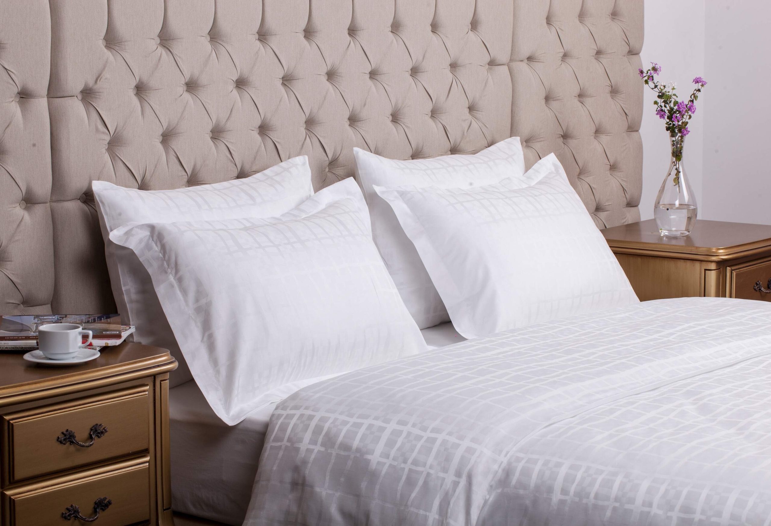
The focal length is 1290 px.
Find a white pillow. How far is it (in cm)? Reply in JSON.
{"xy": [274, 299], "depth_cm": 283.9}
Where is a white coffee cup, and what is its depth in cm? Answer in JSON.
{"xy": [62, 339], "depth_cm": 251.5}
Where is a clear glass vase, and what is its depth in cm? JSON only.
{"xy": [675, 202], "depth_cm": 419.9}
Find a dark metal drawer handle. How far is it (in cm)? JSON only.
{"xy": [73, 441], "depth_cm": 245.6}
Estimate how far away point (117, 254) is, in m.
2.948
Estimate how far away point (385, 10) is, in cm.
370.3
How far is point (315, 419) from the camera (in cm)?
258.1
